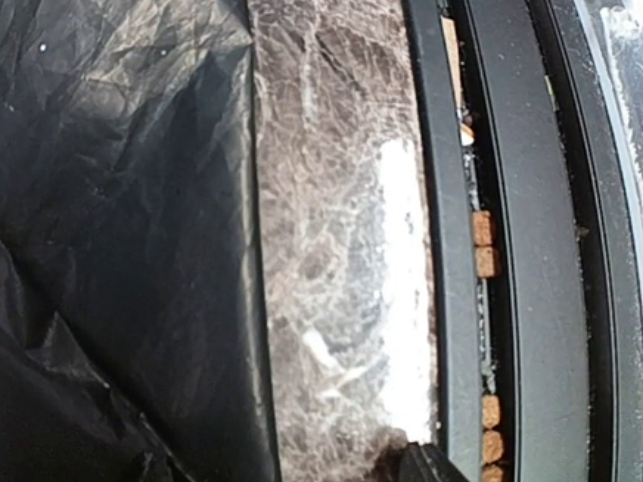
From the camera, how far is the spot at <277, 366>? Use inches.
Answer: Looks like 4.1 in.
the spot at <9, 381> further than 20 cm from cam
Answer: No.
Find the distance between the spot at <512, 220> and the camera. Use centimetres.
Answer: About 11.7 cm from the camera.
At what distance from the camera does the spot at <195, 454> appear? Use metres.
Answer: 0.095 m from the camera.
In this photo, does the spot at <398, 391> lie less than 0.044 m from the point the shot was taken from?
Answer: No.
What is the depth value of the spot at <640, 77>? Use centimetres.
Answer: That's 12.9 cm.
